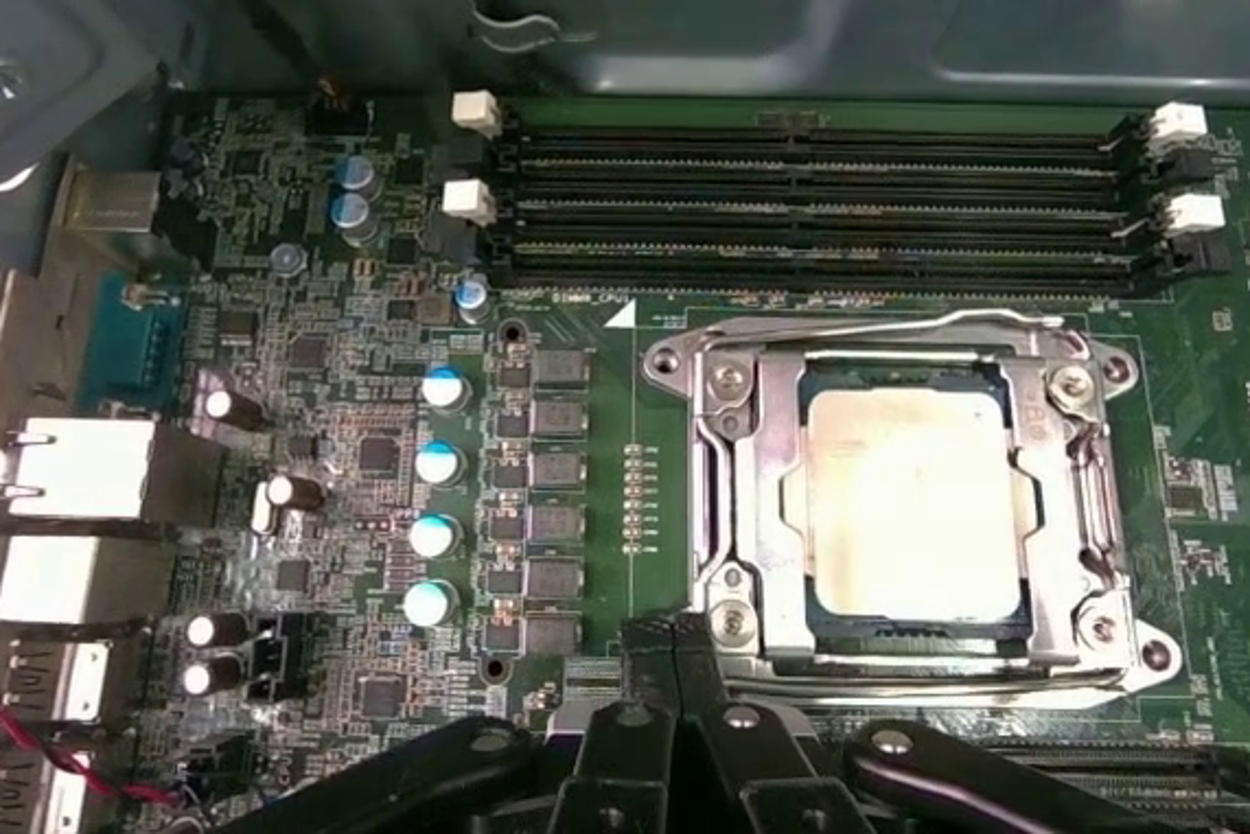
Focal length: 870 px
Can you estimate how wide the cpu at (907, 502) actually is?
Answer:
44 mm.
